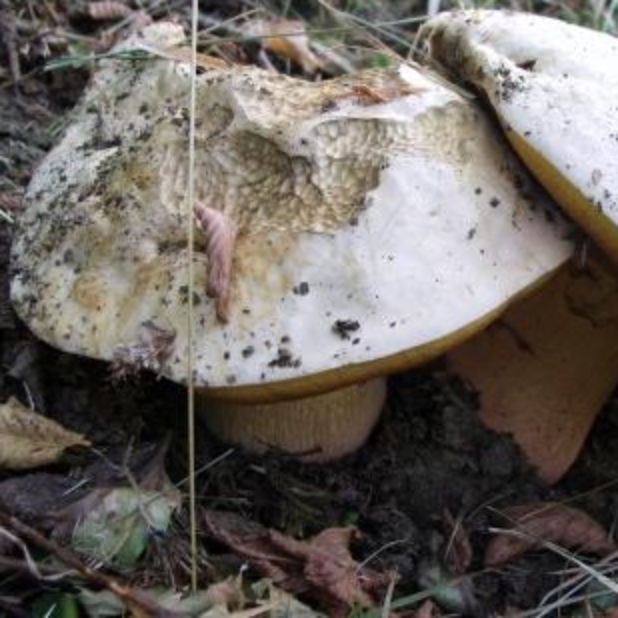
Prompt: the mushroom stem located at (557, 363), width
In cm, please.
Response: The real width of the mushroom stem located at (557, 363) is roughly 3.8 cm.

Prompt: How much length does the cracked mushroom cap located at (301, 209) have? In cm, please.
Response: The length of the cracked mushroom cap located at (301, 209) is about 13.0 cm.

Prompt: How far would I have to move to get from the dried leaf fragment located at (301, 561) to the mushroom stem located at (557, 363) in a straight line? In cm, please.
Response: From the dried leaf fragment located at (301, 561) to the mushroom stem located at (557, 363) it is 9.9 cm.

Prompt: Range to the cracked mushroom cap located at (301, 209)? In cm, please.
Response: The distance from the camera to the cracked mushroom cap located at (301, 209) is 36.4 cm.

